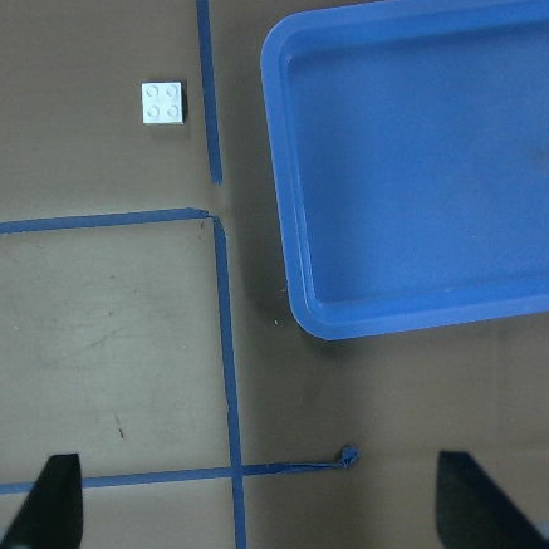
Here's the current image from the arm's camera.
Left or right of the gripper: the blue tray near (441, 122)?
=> right
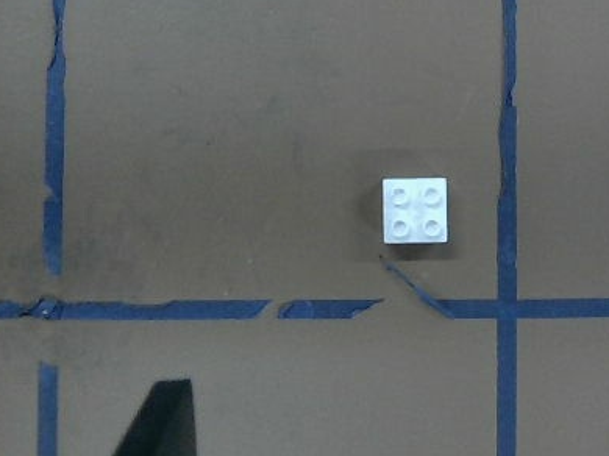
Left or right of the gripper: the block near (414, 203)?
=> right
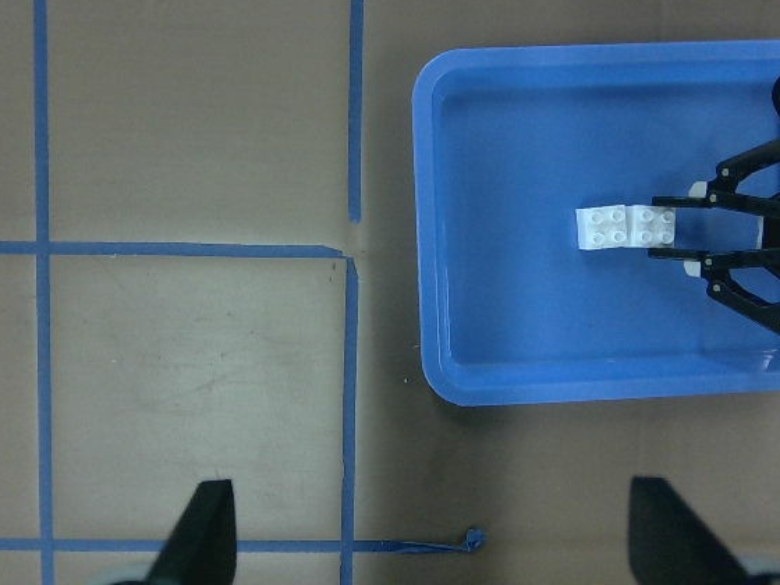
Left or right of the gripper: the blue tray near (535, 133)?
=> right
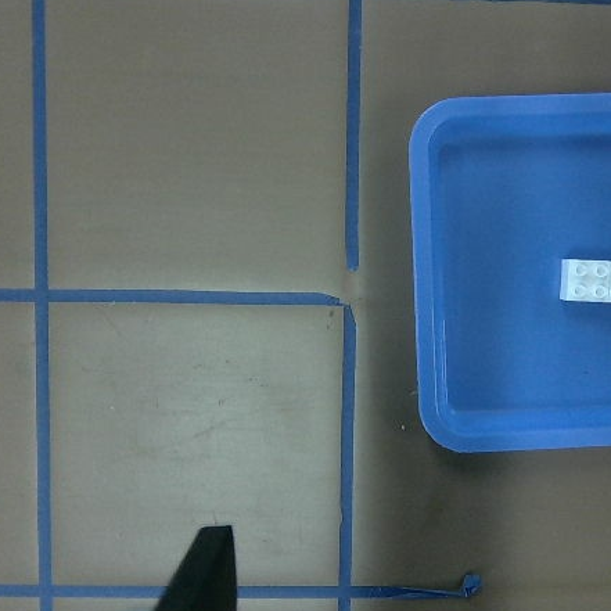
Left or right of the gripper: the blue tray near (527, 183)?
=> right
